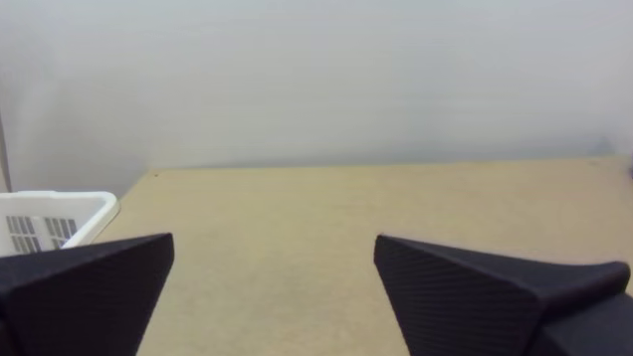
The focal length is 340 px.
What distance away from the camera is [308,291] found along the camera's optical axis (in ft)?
0.846

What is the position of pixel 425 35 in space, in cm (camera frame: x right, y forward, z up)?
(19.5, 53.8, 24.2)

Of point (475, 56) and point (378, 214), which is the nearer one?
point (378, 214)

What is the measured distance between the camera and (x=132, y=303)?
0.074 m

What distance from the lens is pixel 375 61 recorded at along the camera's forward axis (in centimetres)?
54.6

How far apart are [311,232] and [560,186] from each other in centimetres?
38.7

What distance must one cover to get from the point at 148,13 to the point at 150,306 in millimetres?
534

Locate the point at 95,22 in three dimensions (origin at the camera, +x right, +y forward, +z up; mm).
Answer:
(-371, 451, 264)

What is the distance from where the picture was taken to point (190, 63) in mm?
506

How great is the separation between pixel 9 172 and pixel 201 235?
1.956 feet

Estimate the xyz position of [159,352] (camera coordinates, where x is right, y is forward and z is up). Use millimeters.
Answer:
(-100, 191, -119)

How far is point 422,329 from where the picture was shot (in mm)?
83

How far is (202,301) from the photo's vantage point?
241mm

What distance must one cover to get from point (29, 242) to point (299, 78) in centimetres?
57.4

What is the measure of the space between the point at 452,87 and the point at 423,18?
5.31 inches

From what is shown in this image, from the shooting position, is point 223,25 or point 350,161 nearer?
point 223,25

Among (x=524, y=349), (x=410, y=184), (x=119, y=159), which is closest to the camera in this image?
(x=524, y=349)

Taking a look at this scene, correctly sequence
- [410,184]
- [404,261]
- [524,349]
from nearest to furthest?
[524,349] < [404,261] < [410,184]

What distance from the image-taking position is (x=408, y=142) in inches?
23.91

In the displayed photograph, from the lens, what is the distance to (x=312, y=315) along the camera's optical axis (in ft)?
0.771

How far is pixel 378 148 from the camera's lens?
1.985 feet

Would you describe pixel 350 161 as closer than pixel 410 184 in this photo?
No

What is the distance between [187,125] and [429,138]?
43.2 cm
